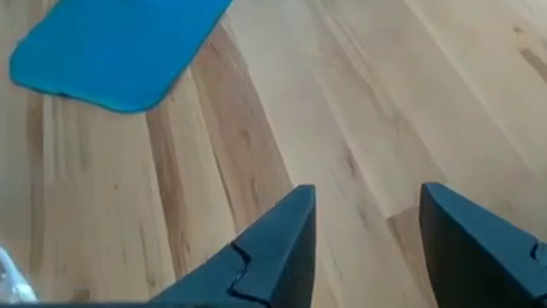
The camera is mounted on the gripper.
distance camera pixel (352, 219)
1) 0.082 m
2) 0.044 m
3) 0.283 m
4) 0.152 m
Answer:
3
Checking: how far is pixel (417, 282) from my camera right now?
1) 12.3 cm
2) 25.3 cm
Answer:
2
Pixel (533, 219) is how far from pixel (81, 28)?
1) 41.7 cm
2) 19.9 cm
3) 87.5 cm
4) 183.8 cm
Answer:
1
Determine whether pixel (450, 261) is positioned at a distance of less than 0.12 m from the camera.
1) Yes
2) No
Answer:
1
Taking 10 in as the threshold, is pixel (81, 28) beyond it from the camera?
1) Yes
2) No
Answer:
1
